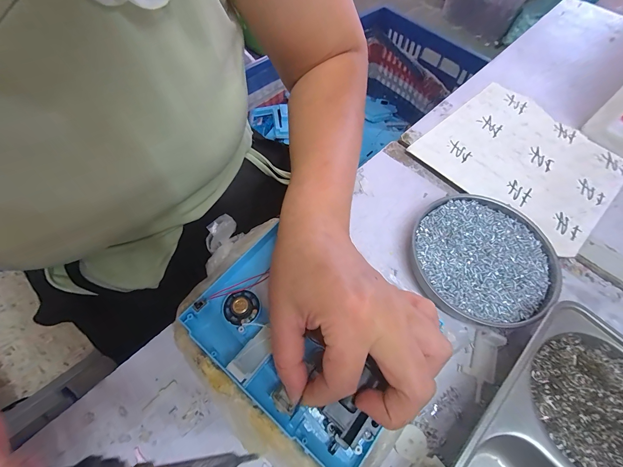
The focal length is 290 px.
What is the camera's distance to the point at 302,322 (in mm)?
178

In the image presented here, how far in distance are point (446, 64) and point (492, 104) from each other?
76.6 cm

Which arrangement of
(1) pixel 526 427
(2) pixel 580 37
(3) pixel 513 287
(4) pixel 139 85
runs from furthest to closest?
(2) pixel 580 37, (3) pixel 513 287, (1) pixel 526 427, (4) pixel 139 85

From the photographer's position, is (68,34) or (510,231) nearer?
(68,34)

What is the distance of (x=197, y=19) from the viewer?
0.176 metres

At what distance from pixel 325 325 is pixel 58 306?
399 millimetres

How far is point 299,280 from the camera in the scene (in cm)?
17.3

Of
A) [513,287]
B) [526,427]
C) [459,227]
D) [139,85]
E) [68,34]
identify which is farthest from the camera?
[459,227]

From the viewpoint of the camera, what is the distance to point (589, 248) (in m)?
0.312

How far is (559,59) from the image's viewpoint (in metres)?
0.499

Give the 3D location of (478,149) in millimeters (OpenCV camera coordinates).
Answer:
(214, -108, 374)

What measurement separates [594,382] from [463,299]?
103mm

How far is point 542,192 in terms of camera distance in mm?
344

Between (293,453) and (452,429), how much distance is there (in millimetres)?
131

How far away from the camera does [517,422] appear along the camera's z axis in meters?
0.201

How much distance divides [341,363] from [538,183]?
1.138 feet

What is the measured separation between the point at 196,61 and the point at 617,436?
39.4cm

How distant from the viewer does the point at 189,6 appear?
0.168m

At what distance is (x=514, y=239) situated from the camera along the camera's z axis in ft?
0.977

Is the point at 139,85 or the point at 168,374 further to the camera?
the point at 168,374

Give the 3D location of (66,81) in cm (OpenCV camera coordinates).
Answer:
(-13.3, -8.3, 15.8)

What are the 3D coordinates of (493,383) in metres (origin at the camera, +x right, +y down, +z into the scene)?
(0.154, 0.127, 0.246)

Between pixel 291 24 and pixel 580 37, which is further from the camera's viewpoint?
pixel 580 37
